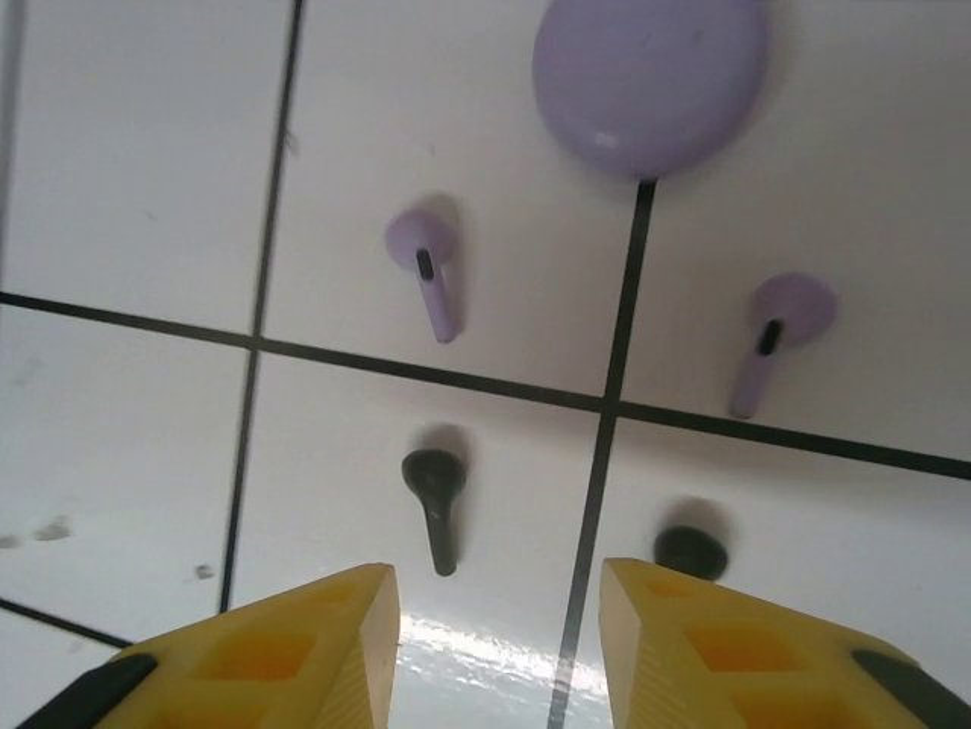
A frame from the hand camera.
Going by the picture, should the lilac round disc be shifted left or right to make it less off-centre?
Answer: left
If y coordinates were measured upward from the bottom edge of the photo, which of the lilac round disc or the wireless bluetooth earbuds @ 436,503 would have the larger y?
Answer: the lilac round disc
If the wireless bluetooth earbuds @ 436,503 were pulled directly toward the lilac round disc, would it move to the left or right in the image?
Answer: right
